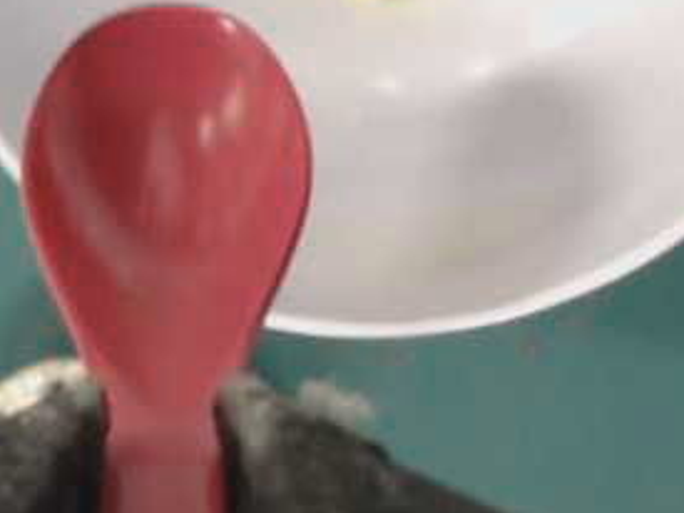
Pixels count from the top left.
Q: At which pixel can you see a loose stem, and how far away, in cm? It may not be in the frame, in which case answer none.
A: none
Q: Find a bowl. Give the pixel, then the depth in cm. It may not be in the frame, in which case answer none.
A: (645, 28), 27.8 cm
